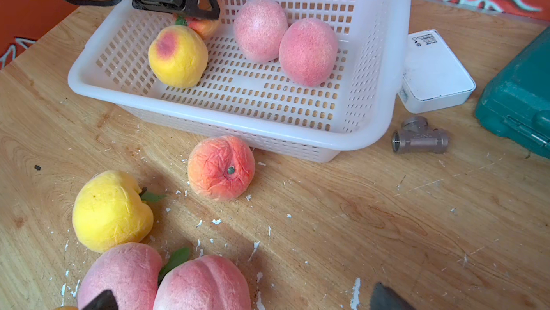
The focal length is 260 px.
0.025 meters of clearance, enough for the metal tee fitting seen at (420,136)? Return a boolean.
False
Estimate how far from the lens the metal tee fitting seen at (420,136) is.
Roughly 11.0 inches.
